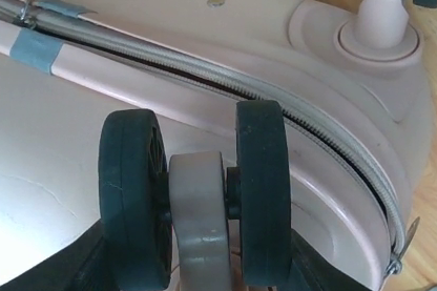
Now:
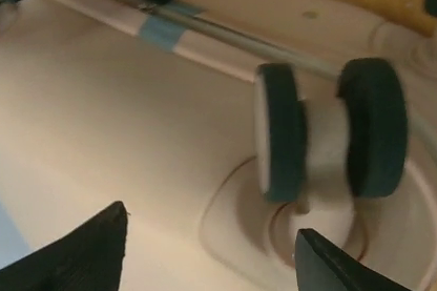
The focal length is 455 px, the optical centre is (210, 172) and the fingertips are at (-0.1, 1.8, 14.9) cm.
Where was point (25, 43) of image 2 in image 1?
out of view
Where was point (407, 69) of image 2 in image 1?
[329, 64]
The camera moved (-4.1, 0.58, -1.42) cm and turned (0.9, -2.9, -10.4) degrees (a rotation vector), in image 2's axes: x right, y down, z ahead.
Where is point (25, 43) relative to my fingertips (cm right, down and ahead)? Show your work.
Same point in image 1: out of view, so can't triangulate
Depth ≈ 29.6 cm
Right of the camera = (x - centre x) * depth / focal length = (25 - 210) * 29.6 / 455 = -12.0 cm
Down from the camera = (y - centre y) * depth / focal length = (43 - 172) * 29.6 / 455 = -8.4 cm
Offset = (right, down, depth) - fingertips = (-12.0, -8.4, 29.6) - (-0.1, 1.8, 14.9) = (-11.9, -10.2, 14.7) cm
Between the fingers? no
